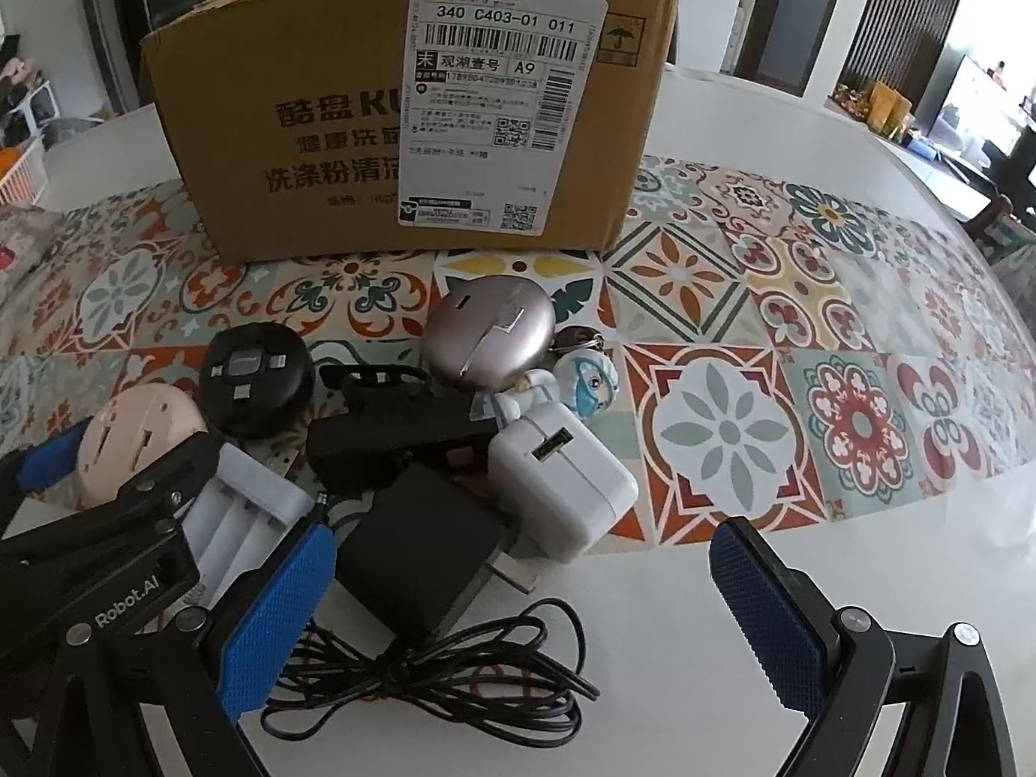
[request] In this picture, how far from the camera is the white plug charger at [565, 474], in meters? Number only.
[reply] 0.135
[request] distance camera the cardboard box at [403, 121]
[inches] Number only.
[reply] 6.6
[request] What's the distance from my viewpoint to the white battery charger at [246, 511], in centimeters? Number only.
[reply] 15.6
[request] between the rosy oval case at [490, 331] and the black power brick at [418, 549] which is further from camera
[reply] rosy oval case
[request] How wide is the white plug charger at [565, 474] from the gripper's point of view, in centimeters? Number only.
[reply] 4.6
